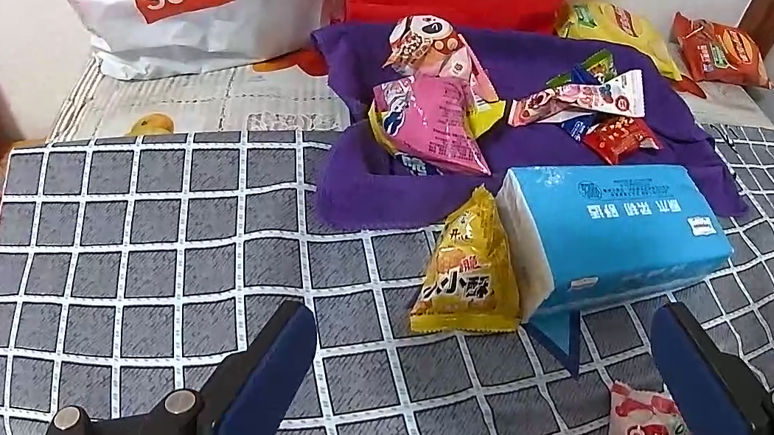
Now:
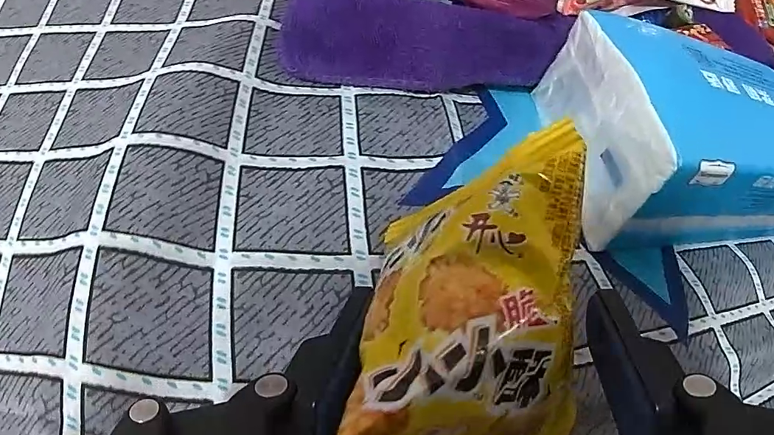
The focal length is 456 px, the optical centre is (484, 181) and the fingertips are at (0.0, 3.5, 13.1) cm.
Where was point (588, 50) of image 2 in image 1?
[512, 198]
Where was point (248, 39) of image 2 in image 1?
[295, 205]
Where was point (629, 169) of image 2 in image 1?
[533, 282]
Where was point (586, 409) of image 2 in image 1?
[514, 416]
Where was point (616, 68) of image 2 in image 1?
[525, 216]
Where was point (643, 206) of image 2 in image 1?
[542, 303]
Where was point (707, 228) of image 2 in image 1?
[599, 303]
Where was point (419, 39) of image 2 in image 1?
[405, 202]
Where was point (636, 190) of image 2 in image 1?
[537, 295]
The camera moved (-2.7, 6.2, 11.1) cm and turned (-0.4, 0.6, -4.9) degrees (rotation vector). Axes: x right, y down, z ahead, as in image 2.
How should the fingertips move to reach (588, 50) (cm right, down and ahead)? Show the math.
Match in image 1: (512, 198)
Lens distortion: small
With the camera's turn undone = (512, 198) rotated by (0.4, -0.6, 4.9) degrees = (506, 197)
Shift in y = 197 - 50 = 147 px
Pixels from centre = 197 - 181 = 16 px
Depth = (focal length · move down - pixels from centre · move ahead) / shift = (456 · 6.2 - 16 · 11.1) / 147 = (2827.2 - 177.6) / 147 = 2649.6 / 147 = 18.0 cm
Right of the camera ≈ 4.3 cm
Down from the camera ≈ -5.4 cm
Offset = (right, down, depth) - fingertips = (4.3, -5.4, 18.0) - (0.0, 3.5, 13.1) = (4.3, -8.9, 4.9) cm
If I closed now, would that point be between the fingertips? no
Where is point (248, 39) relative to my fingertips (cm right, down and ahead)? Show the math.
Match in image 1: (295, 205)
Lens distortion: too large to triangulate
Estimated depth ≈ 17.1 cm
Right of the camera ≈ -10.2 cm
Down from the camera ≈ -6.1 cm
Offset = (right, down, depth) - fingertips = (-10.2, -6.1, 17.1) - (0.0, 3.5, 13.1) = (-10.2, -9.6, 4.0) cm
If I closed now, would that point be between the fingertips? no
